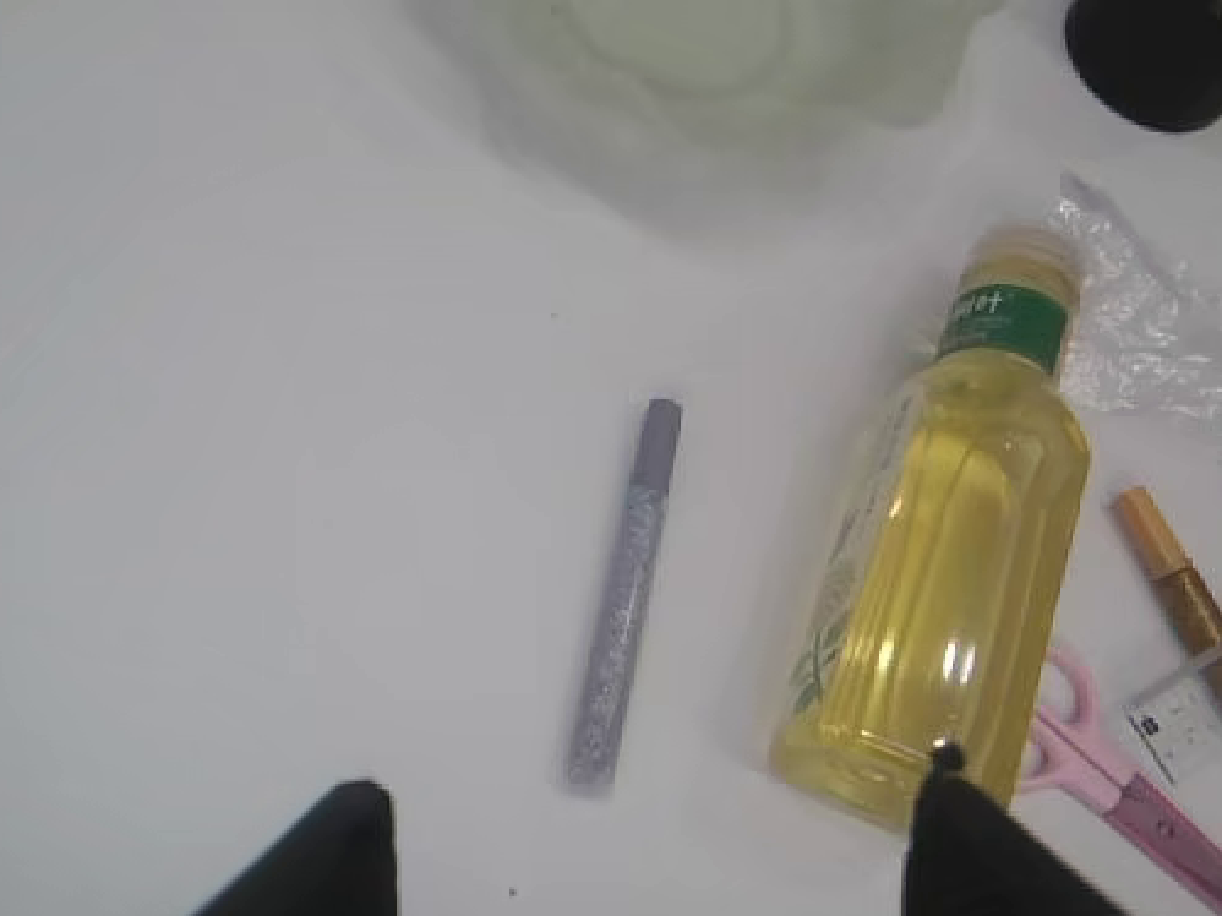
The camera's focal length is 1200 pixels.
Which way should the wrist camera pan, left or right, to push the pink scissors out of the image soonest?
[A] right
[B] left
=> [B]
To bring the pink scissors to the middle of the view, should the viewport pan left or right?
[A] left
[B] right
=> [B]
